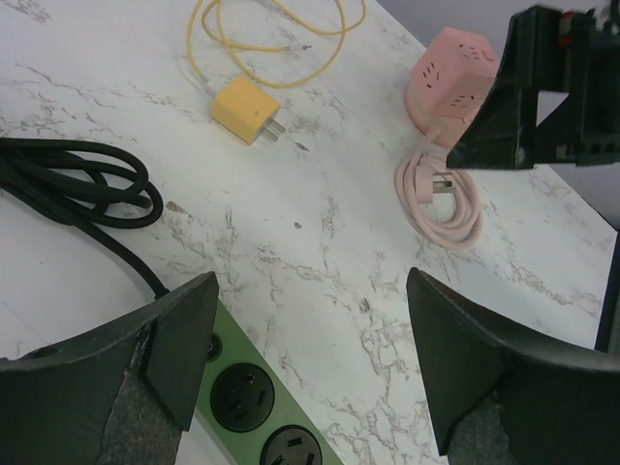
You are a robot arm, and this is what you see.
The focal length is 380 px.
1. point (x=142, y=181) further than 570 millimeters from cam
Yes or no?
no
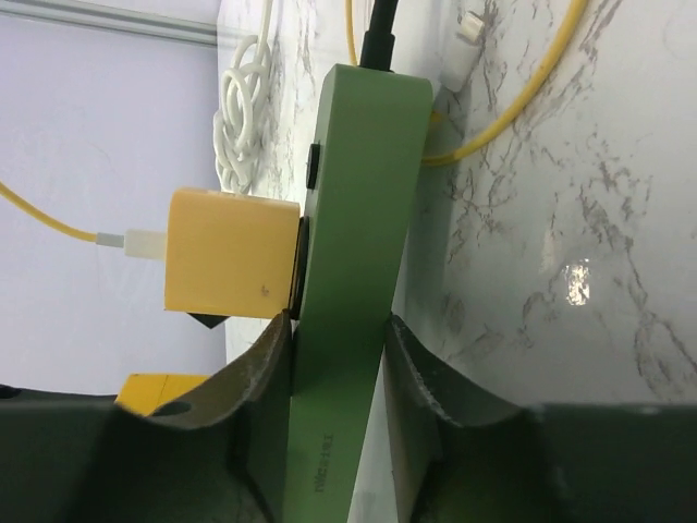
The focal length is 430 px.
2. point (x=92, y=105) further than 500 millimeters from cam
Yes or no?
yes
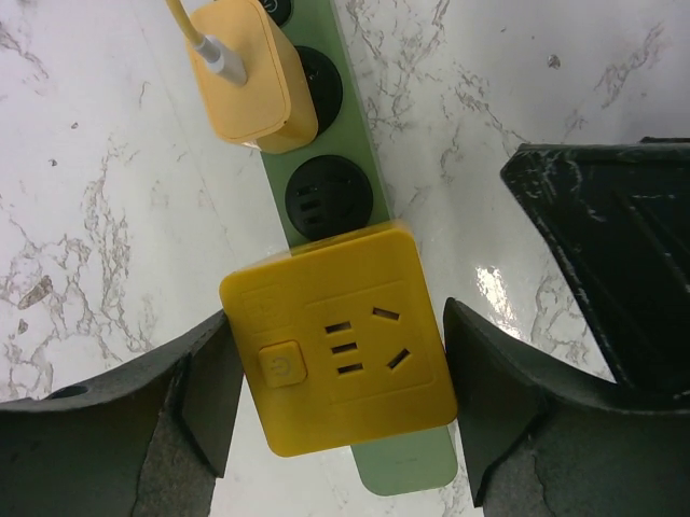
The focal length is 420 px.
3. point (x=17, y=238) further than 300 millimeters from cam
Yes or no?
no
